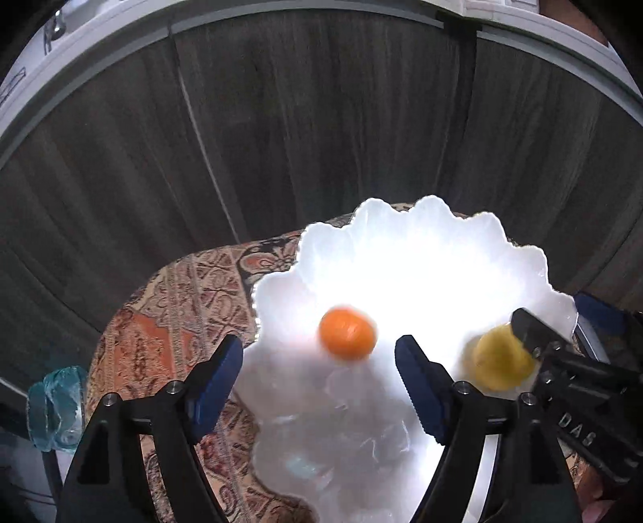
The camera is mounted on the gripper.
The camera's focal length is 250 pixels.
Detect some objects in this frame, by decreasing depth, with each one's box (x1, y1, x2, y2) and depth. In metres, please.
- white scalloped bowl: [235, 196, 577, 523]; 0.151 m
- yellow lemon: [471, 324, 536, 391]; 0.145 m

